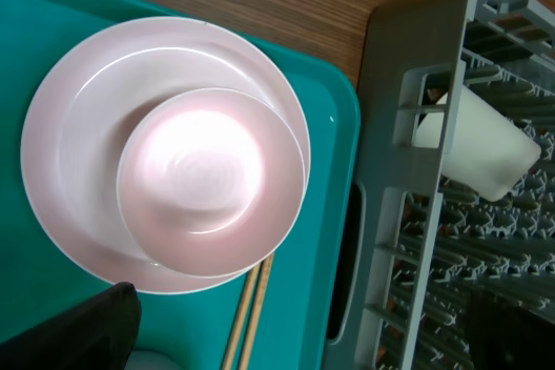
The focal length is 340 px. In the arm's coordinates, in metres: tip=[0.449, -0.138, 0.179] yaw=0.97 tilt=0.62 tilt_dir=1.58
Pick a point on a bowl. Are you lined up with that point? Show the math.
Bowl: pixel (210, 181)
Going straight down, the gripper lands at: (179, 202)
Error right in the image ≈ 0.023 m
Error up in the image ≈ 0.014 m
Image right, in the arm's axes = (cos(yaw), sin(yaw)) = (cos(0.97), sin(0.97)) = (0.565, 0.825)
Image up, in the arm's axes = (-sin(yaw), cos(yaw)) = (-0.825, 0.565)
Move = error right × image right + error up × image up = 0.023 × (0.565, 0.825) + 0.014 × (-0.825, 0.565) = (0.001, 0.027) m
Goal = tip + move = (0.449, -0.138) + (0.001, 0.027) = (0.450, -0.111) m
Length of the move = √(0.001² + 0.027²) = 0.027 m
Lined up (within 0.02 m)? 0.027 ≥ 0.02, so no
